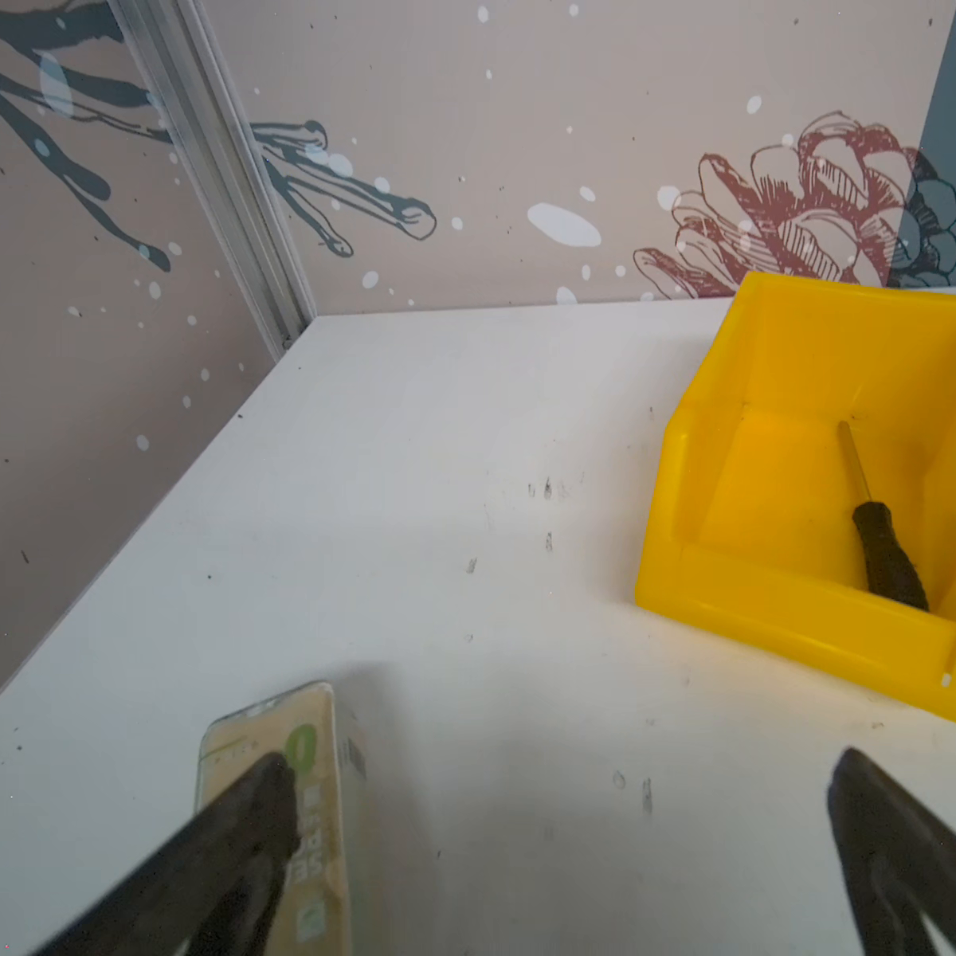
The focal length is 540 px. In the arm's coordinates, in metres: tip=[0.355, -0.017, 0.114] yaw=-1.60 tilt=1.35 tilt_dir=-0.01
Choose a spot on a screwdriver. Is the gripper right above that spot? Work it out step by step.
Screwdriver: at (891, 572)
Where the gripper would land: (580, 939)
Offset right in the image ≈ 0.134 m
Offset up in the image ≈ 0.104 m
Image right, in the arm's axes = (cos(yaw), sin(yaw)) = (cos(-1.60), sin(-1.60)) = (-0.029, -1.000)
Image up, in the arm's axes = (-sin(yaw), cos(yaw)) = (1.000, -0.029)
Move = offset right × image right + offset up × image up = 0.134 × (-0.029, -1.000) + 0.104 × (1.000, -0.029) = (0.100, -0.137) m
New position = tip + move = (0.355, -0.017) + (0.100, -0.137) = (0.455, -0.154) m
Distance to move = √(0.100² + (-0.137)²) = 0.170 m
Lined up (within 0.02 m)? 0.170 ≥ 0.02, so no
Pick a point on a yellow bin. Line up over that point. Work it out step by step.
Yellow bin: at (907, 363)
Where the gripper would land: (580, 939)
Offset right in the image ≈ 0.178 m
Offset up in the image ≈ 0.201 m
Image right, in the arm's axes = (cos(yaw), sin(yaw)) = (cos(-1.60), sin(-1.60)) = (-0.029, -1.000)
Image up, in the arm's axes = (-sin(yaw), cos(yaw)) = (1.000, -0.029)
Move = offset right × image right + offset up × image up = 0.178 × (-0.029, -1.000) + 0.201 × (1.000, -0.029) = (0.196, -0.184) m
New position = tip + move = (0.355, -0.017) + (0.196, -0.184) = (0.551, -0.201) m
Distance to move = √(0.196² + (-0.184)²) = 0.269 m
Lined up to begin with (within 0.02 m)? 0.269 ≥ 0.02, so no
